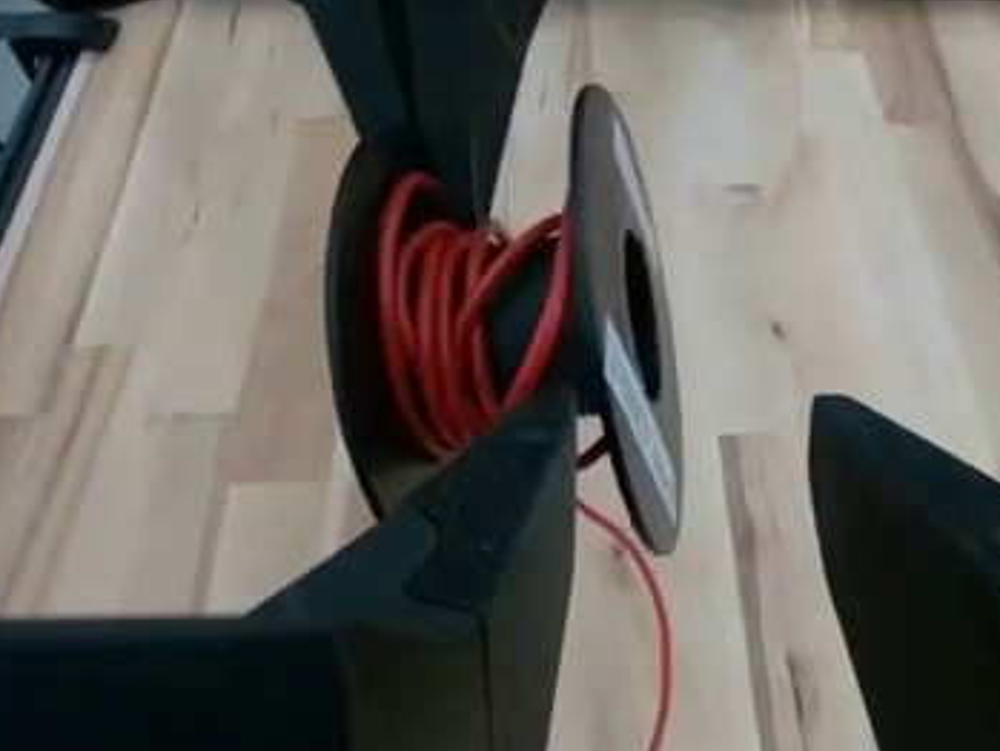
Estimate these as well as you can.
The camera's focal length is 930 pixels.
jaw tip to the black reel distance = 20 millimeters
